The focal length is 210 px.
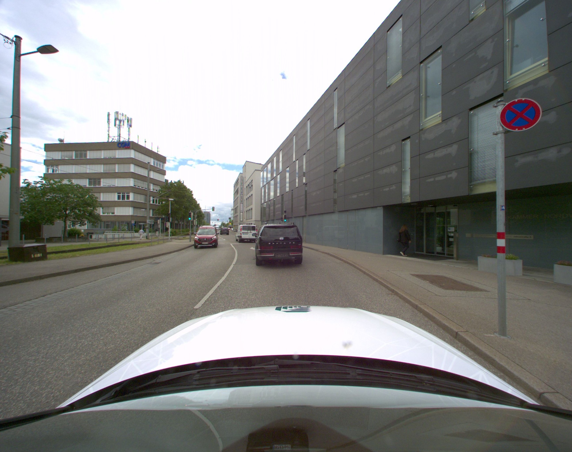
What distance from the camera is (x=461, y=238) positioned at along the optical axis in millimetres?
10852

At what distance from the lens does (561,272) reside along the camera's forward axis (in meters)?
5.94

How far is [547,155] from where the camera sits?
6.15 m

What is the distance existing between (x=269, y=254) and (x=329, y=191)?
1119cm

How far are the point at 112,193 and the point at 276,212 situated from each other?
143 ft

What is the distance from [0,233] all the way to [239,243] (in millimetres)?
18399

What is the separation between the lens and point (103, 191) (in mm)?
49844

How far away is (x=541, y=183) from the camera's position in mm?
6239

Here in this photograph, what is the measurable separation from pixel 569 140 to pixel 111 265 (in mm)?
16088

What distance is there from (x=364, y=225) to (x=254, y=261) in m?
7.63

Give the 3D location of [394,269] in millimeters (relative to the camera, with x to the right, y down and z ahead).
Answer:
(3487, 1464, 7152)

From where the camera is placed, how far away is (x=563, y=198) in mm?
7935

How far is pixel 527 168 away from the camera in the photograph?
6.51 m

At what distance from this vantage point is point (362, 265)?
7725mm

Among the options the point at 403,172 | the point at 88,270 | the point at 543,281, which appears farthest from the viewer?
the point at 403,172

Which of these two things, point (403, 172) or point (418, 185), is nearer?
point (418, 185)

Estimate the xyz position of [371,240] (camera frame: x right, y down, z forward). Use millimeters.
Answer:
(4979, 954, 13109)

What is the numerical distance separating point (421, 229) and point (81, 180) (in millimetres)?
69338

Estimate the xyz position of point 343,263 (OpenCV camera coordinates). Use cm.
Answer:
(218, 156, 880)

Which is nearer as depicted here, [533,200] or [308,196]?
[533,200]

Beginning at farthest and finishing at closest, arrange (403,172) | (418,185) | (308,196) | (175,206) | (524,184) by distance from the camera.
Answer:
1. (175,206)
2. (308,196)
3. (403,172)
4. (418,185)
5. (524,184)

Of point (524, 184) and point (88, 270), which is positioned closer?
point (524, 184)

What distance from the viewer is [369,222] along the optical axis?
525 inches
